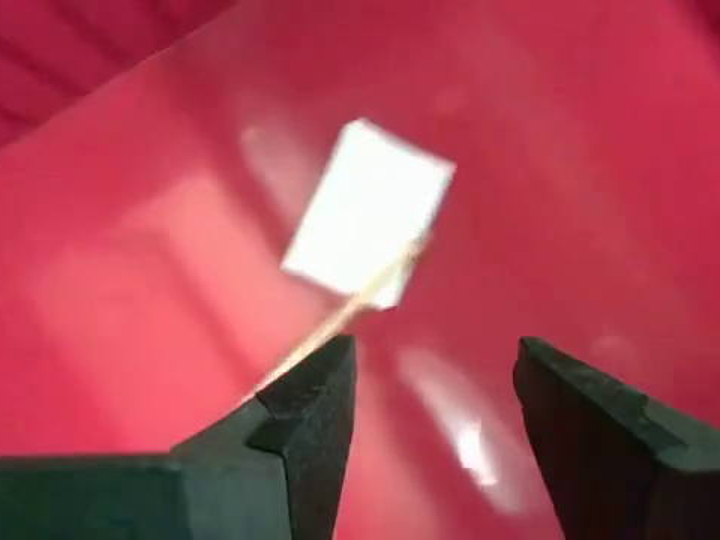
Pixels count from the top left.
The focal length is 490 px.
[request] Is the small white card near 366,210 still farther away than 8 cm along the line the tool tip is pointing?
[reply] yep
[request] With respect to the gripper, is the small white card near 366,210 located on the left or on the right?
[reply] left
